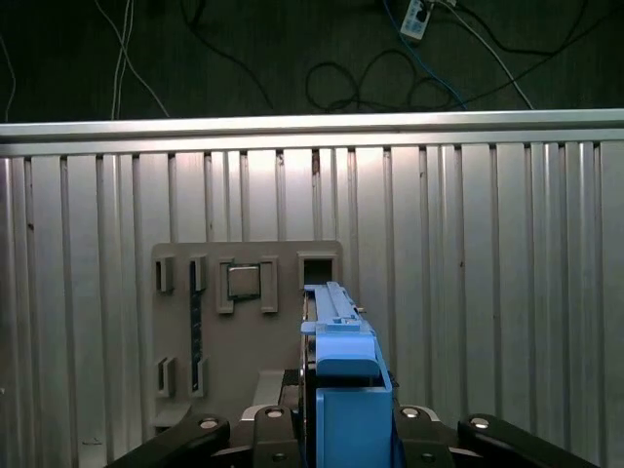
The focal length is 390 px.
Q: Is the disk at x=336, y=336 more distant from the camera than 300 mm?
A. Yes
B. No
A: B.
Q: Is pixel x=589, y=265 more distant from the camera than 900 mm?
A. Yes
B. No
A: B.
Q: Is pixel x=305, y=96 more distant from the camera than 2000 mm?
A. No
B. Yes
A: A.
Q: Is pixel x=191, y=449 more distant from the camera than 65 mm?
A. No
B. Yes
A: B.
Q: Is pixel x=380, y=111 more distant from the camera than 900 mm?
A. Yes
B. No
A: A.
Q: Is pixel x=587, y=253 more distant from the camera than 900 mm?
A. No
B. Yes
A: A.
